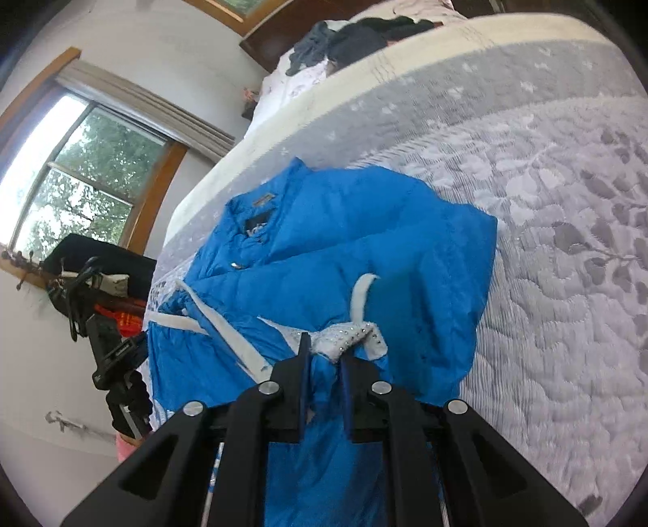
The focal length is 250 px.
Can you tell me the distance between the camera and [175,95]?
155.3cm

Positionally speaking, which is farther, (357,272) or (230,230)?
(230,230)

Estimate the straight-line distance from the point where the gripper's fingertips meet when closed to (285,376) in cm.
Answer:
4.6

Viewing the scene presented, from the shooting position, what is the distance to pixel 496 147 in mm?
148

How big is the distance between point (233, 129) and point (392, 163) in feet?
8.206

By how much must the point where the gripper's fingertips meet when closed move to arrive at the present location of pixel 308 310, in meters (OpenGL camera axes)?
(-0.012, 0.012, -0.042)

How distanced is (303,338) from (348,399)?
0.143 ft

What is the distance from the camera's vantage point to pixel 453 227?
12.3 centimetres

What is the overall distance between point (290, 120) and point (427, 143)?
30.9 cm

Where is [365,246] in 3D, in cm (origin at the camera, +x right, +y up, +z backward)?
(2.8, 1.9, -16.6)

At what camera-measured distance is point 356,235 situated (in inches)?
7.74

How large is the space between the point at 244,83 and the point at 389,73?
2.854 metres

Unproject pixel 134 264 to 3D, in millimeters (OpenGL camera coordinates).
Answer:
(-1089, 62, -1125)

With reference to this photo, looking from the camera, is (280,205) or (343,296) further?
(280,205)

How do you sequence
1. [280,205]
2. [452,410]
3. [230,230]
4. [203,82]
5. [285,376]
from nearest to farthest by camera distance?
1. [452,410]
2. [285,376]
3. [280,205]
4. [230,230]
5. [203,82]

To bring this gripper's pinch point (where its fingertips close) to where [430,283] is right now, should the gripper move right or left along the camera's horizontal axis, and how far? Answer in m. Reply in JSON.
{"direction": "right", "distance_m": 0.056}

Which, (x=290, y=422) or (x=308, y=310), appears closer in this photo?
(x=290, y=422)

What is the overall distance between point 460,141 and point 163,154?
91.50 inches

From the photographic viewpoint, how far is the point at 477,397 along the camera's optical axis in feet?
0.391

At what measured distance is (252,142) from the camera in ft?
1.600

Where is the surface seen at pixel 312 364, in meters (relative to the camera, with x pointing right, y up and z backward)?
(-0.005, -0.039, -0.102)

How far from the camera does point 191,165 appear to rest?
1.783 metres

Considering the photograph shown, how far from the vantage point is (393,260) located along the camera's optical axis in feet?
0.475

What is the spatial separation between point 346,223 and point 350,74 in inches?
13.30

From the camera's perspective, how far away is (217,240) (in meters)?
0.377

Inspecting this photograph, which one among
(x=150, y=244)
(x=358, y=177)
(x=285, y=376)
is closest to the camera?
(x=285, y=376)

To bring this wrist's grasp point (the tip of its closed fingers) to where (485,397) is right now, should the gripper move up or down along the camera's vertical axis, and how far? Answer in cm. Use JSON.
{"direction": "down", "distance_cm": 3.9}
